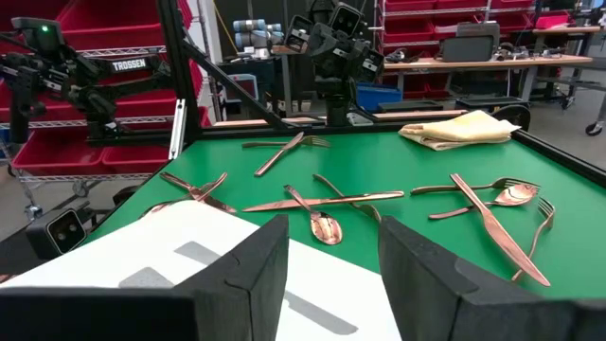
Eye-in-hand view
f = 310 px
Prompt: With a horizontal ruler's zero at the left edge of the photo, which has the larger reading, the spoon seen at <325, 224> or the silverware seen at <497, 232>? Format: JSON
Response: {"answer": "the silverware"}

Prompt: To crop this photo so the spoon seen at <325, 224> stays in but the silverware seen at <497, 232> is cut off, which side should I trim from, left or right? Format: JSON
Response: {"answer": "right"}

